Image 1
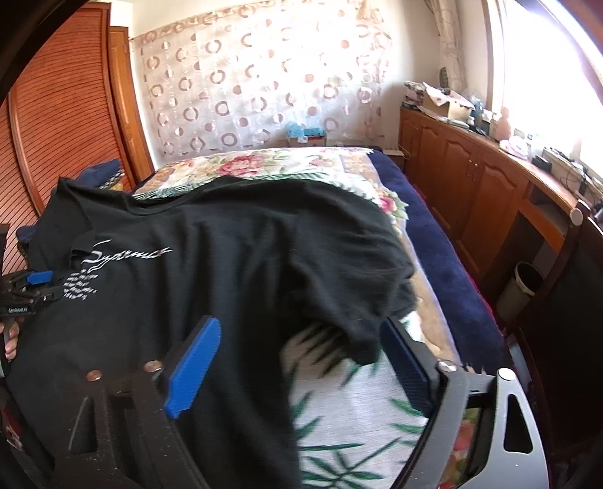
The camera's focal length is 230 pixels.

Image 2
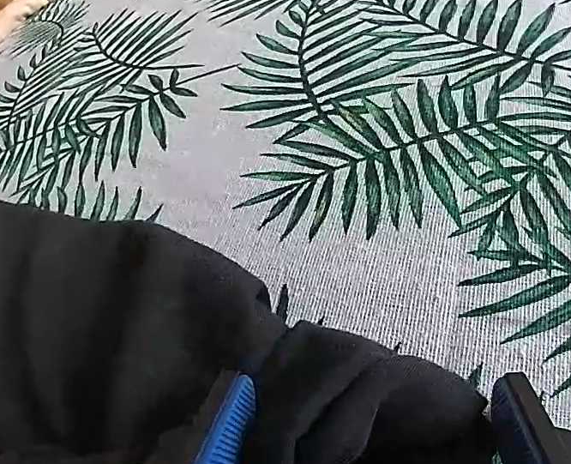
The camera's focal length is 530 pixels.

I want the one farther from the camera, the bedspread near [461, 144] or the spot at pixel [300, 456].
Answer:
the bedspread near [461, 144]
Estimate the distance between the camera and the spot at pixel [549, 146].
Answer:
0.17 meters
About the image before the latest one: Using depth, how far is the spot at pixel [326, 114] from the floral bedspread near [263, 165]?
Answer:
1.02 meters
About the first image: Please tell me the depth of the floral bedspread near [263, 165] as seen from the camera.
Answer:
1.11 meters
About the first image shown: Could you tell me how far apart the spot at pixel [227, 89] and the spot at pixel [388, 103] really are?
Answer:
1.38 meters
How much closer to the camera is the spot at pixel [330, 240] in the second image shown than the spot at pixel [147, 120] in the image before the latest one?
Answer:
1.43 meters
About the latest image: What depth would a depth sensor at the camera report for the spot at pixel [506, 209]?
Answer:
0.16 meters
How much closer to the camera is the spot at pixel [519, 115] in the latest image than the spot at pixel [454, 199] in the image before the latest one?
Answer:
0.96 meters
